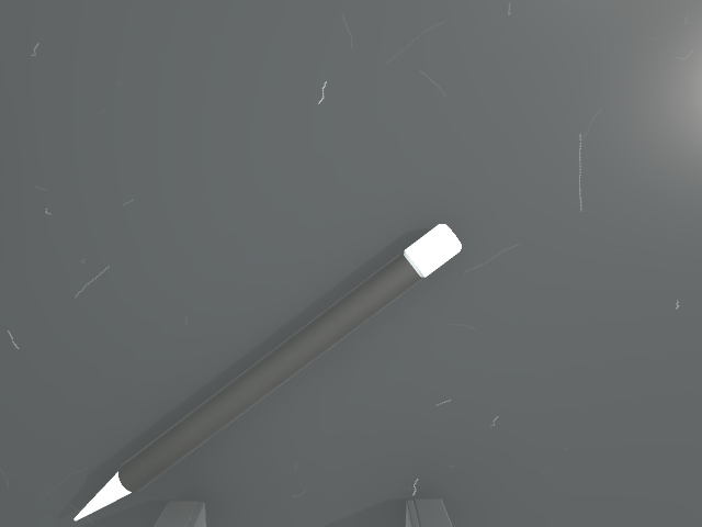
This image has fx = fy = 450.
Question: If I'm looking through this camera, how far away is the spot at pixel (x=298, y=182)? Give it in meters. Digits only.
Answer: 0.13

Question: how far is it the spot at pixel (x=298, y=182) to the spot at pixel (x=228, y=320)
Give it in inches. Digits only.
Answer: 2

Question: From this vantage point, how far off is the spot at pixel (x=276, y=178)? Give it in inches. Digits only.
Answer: 5

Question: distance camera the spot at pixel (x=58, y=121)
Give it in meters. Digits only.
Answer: 0.13

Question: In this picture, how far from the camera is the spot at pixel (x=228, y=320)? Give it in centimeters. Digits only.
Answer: 13

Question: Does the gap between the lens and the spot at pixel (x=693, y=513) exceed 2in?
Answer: yep

